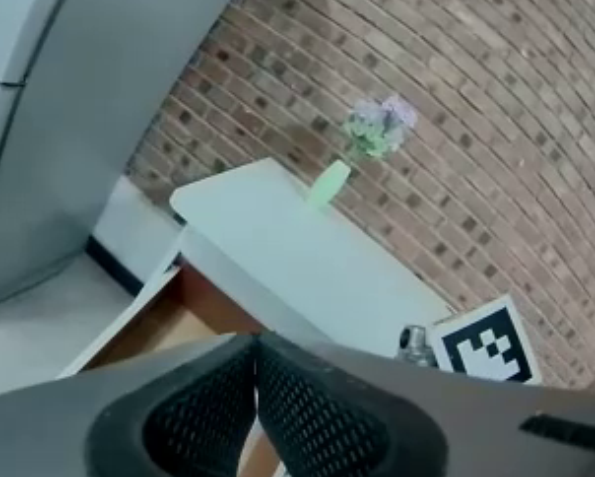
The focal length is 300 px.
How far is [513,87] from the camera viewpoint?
79.5 centimetres

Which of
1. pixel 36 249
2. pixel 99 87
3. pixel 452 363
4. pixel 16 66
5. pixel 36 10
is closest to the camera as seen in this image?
pixel 452 363

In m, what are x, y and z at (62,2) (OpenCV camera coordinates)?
(-0.364, -0.365, 0.288)

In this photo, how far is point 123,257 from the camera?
3.507ft

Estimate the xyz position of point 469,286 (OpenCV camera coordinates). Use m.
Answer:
(0.620, 0.184, 1.031)

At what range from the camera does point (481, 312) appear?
0.197 metres

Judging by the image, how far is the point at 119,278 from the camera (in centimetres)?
108.9

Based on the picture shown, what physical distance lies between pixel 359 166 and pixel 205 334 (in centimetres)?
67.2

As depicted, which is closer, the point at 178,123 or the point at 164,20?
the point at 164,20

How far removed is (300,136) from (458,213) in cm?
57.8

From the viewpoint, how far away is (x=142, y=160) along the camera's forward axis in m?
0.975

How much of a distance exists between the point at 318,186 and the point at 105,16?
60.7 cm

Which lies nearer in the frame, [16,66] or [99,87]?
[16,66]

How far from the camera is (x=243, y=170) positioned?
59.6 centimetres

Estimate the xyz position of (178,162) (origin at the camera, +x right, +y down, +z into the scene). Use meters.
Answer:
(-0.419, -0.263, 0.967)

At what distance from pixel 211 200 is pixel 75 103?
44.4 centimetres

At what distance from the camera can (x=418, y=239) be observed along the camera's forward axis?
98.8 cm

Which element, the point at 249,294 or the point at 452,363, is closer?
the point at 452,363

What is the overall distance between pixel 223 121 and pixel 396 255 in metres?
0.738

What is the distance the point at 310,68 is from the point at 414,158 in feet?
1.423

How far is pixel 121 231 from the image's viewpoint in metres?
1.033

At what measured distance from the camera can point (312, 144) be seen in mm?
912

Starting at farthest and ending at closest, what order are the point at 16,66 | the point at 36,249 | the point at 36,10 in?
the point at 36,249, the point at 16,66, the point at 36,10
